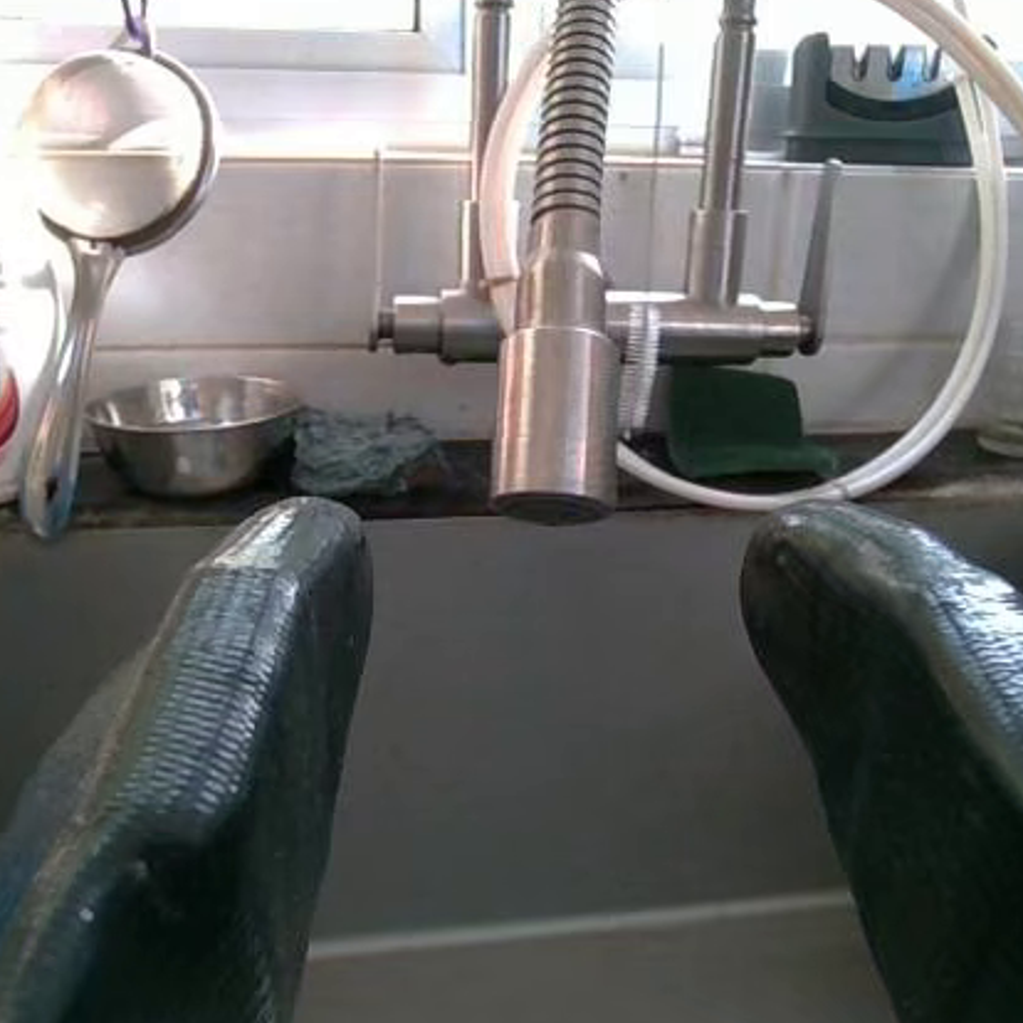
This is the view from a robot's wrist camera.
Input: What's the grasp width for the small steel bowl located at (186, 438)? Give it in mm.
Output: 76 mm
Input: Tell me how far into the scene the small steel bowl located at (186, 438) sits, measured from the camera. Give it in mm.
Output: 385 mm
